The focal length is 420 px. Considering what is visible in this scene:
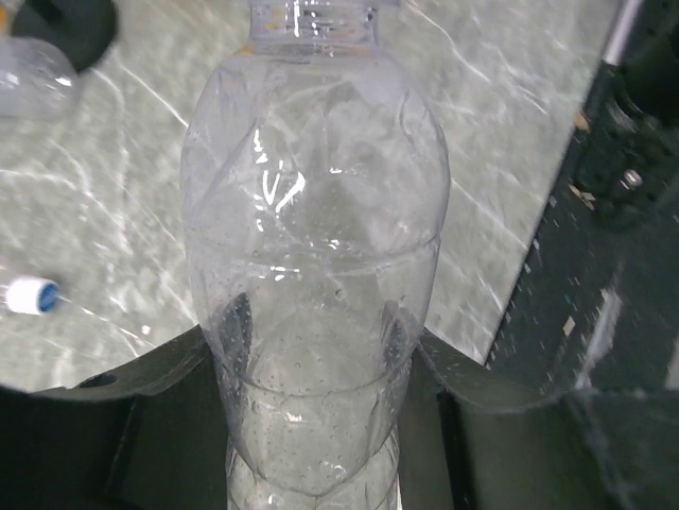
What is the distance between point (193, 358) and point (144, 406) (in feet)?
0.093

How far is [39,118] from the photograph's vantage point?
39.7 centimetres

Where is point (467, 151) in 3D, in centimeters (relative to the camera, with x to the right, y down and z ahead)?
(10.8, -8.9, 34.5)

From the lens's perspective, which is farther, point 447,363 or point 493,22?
point 493,22

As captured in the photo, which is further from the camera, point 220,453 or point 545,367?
point 545,367

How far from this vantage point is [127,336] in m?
0.341

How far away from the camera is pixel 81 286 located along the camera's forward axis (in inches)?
13.96

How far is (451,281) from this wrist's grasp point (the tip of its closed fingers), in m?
0.198

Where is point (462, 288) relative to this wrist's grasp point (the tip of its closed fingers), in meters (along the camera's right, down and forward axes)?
(0.102, 0.006, 0.172)

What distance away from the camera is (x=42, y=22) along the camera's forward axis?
39.7 centimetres

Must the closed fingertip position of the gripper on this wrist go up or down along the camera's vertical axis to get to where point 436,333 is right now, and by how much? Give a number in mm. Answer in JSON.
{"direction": "down", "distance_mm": 40}

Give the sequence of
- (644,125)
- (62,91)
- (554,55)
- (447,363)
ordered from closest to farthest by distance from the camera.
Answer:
(447,363) → (644,125) → (554,55) → (62,91)

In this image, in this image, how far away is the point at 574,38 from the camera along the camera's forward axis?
1.175ft

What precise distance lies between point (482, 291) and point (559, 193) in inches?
4.00

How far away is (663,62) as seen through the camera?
0.287 meters

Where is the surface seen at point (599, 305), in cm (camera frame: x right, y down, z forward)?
(19.4, 3.5, 30.5)

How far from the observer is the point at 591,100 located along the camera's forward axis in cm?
34.3

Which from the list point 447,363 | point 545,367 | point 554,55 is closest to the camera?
point 447,363

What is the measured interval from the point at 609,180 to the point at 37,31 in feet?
1.744

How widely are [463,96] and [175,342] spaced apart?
13.25 inches

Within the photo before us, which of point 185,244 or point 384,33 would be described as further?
point 384,33

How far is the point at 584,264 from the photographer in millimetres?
313

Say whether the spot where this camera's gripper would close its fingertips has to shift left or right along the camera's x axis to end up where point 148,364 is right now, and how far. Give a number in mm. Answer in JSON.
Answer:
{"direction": "left", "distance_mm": 34}

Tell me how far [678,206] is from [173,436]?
38.2 centimetres

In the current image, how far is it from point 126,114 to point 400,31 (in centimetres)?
26.6

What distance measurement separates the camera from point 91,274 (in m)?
0.356

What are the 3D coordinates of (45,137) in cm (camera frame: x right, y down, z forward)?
(-28.0, -11.4, 39.2)
